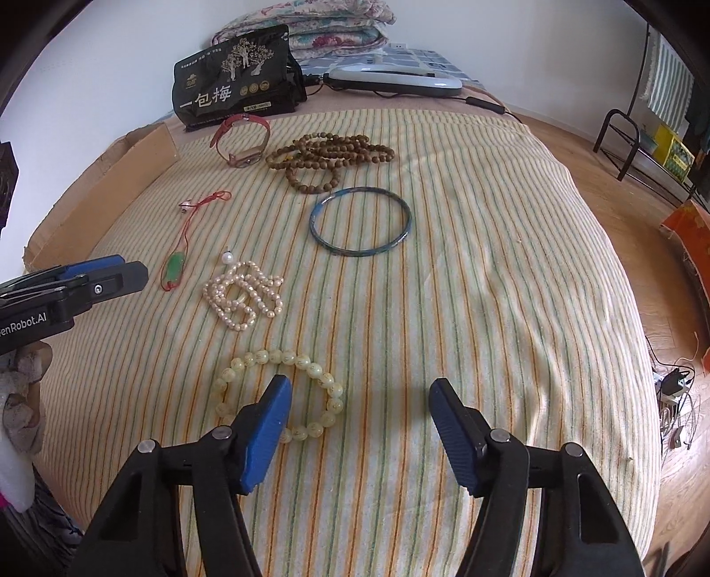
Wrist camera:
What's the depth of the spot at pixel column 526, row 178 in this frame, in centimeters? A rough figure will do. 21 cm
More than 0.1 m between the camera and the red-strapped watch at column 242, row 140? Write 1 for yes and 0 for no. 1
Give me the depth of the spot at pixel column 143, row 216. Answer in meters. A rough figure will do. 0.22 m
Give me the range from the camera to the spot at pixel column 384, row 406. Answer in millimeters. 123 mm
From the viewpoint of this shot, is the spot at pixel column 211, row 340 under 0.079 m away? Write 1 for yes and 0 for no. 0
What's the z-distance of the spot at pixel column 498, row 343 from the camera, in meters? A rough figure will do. 0.13 m
